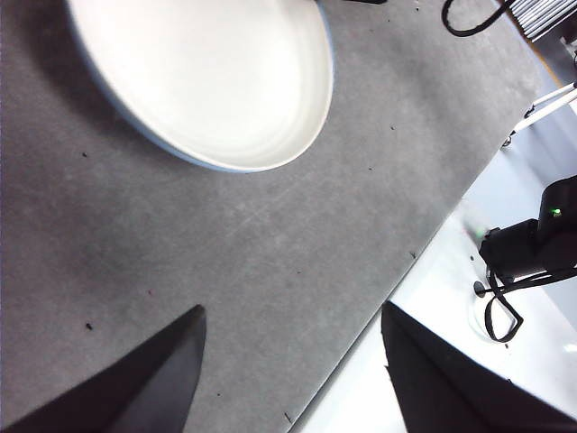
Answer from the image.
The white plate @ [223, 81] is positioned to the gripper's left.
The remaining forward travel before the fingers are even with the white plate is 10.3 inches.
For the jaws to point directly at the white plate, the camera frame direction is up.
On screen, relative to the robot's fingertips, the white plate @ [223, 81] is higher.
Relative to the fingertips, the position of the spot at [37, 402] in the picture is lower.
